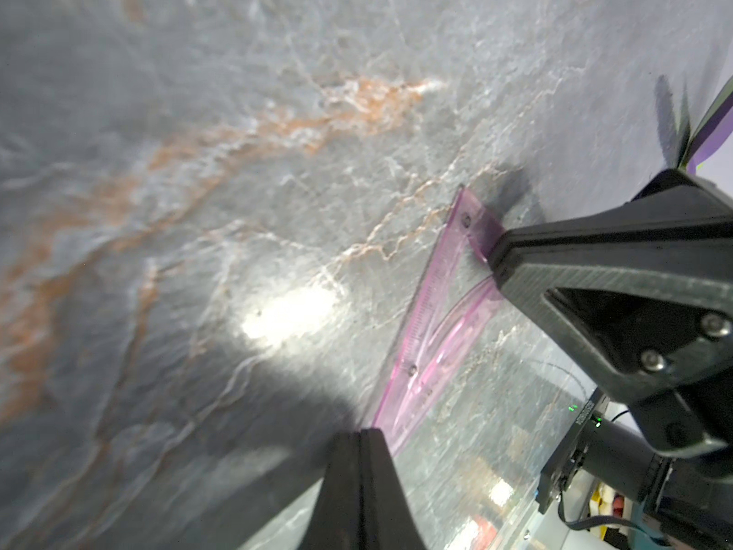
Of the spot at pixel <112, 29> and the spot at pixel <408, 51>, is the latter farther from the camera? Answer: yes
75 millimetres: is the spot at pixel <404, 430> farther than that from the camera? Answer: yes
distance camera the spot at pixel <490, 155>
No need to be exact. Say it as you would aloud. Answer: one hundred seven millimetres
